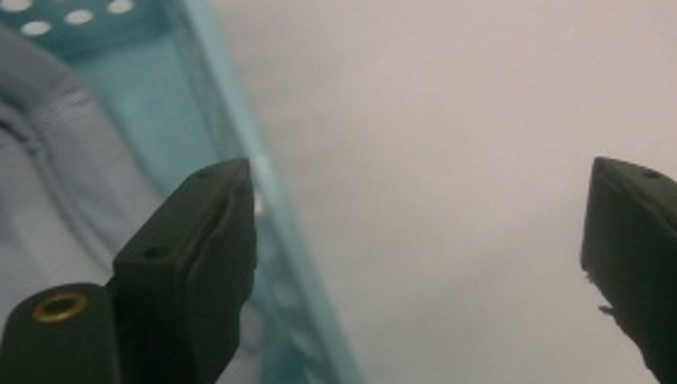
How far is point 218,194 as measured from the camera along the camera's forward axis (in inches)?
3.38

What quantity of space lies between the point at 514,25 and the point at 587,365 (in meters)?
0.16

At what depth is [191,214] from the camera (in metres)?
0.08

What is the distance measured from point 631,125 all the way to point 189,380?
0.823ft

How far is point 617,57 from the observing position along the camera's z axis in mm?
258

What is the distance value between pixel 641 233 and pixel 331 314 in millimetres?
73

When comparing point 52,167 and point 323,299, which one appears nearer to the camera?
point 323,299

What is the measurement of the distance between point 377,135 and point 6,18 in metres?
0.14

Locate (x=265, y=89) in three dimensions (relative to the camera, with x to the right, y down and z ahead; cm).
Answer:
(-3.1, -4.4, 22.6)

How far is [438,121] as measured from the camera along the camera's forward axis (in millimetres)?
236

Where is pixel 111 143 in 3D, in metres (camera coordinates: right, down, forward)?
(-0.087, -0.019, 0.208)

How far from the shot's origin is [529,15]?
0.25 metres

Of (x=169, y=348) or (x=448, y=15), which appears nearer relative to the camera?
(x=169, y=348)

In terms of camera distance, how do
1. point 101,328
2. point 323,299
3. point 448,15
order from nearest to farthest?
point 101,328 < point 323,299 < point 448,15

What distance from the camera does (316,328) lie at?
0.13m

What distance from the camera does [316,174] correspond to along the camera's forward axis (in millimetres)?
223

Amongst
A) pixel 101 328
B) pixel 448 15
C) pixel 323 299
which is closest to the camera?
pixel 101 328

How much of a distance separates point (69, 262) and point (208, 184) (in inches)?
5.41

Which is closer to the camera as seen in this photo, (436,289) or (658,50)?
(436,289)

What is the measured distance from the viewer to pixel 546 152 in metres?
0.24

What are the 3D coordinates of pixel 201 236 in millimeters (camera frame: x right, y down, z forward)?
(-19, 6, 76)

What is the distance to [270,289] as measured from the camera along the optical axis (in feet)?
0.64

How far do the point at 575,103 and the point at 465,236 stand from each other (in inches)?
3.48
